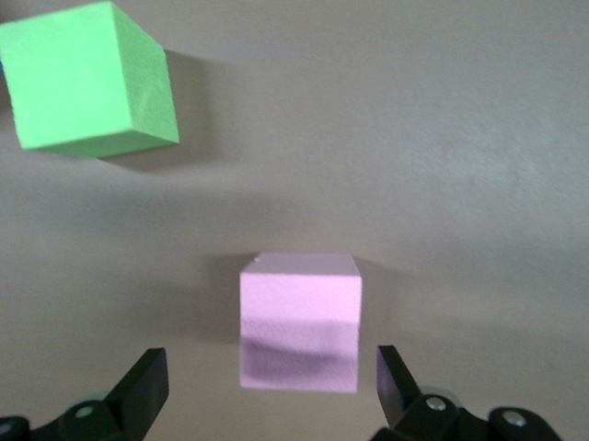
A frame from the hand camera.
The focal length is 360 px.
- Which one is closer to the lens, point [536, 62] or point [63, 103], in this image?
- point [63, 103]
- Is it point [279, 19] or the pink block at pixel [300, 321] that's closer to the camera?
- the pink block at pixel [300, 321]
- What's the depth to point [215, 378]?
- 0.245 metres
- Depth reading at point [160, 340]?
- 0.244 metres
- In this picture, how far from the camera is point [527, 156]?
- 0.217 metres
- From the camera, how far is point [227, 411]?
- 0.247 metres
